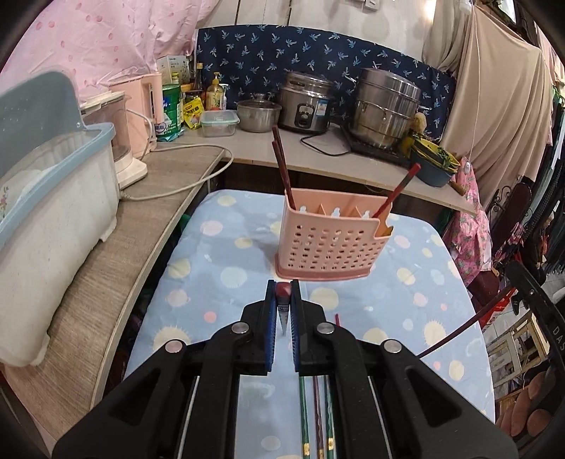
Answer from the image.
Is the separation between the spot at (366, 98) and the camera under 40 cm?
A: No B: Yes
A
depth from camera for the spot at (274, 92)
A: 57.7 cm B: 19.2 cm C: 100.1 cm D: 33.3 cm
C
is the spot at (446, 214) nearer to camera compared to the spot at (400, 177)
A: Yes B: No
B
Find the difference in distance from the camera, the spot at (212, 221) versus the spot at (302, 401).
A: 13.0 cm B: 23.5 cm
B
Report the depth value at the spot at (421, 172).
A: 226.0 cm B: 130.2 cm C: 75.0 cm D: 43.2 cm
C
